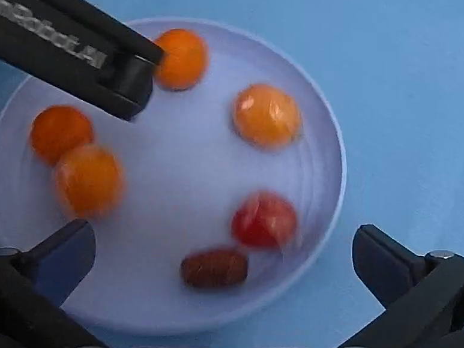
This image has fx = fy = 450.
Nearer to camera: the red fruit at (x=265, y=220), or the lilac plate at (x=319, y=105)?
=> red fruit
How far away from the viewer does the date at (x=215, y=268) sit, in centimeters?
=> 20.7
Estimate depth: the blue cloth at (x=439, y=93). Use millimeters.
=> 301
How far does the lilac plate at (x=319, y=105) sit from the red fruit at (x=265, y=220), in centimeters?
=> 7.9
